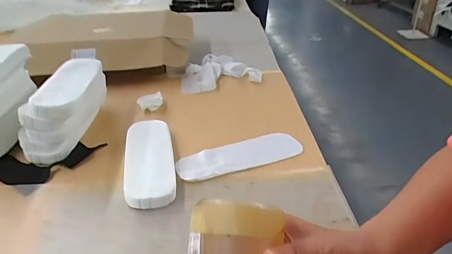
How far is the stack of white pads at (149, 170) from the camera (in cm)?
51.5
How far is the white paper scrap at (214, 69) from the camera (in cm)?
79.6
